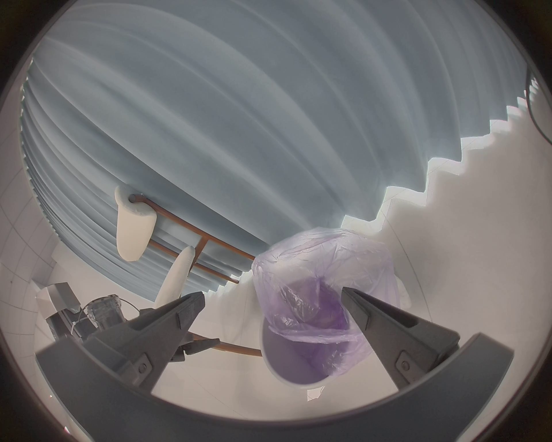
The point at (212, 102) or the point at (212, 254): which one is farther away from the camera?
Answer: The point at (212, 254)
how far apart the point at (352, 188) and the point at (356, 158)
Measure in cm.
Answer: 8.3 cm
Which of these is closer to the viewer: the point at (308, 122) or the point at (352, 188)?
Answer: The point at (308, 122)
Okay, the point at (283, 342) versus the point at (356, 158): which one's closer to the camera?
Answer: The point at (283, 342)
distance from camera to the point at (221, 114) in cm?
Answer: 29.6 cm
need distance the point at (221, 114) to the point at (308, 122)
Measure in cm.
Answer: 20.6 cm
